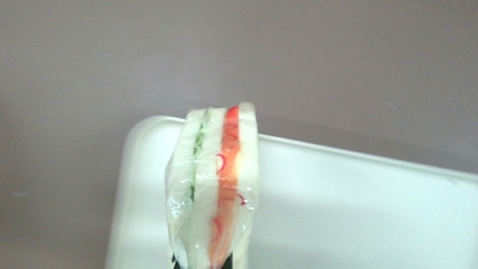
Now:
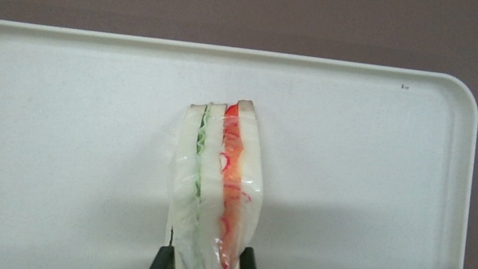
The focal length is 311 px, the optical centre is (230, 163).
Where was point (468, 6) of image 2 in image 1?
out of view
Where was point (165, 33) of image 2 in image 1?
[281, 128]
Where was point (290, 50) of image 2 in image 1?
[370, 147]
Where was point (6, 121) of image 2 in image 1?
[163, 183]
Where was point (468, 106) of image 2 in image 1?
out of view
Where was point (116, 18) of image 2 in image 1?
hidden
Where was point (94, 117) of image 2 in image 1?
hidden
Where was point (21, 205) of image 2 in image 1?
[167, 244]
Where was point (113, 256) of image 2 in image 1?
out of view
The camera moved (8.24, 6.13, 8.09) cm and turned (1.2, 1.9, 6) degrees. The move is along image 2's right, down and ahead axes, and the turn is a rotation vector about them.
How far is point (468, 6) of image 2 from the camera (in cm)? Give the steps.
Match in image 1: out of view, so can't triangulate
Depth ≈ 24.3 cm
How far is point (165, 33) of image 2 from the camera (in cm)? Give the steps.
Match in image 1: (281, 128)
Lens distortion: small
With the camera's turn undone = (281, 128) rotated by (-1.2, -1.9, -6) degrees = (267, 130)
Shift in x = 267 − 165 = 102 px
Pixels from centre = 267 − 230 = 37 px
Depth = (focal length × move right − pixels from centre × move ahead) / shift = (311 × 8.24 − 37 × 8.09) / 102 = (2562.64 − 299.33) / 102 = 2263.31 / 102 = 22.2 cm
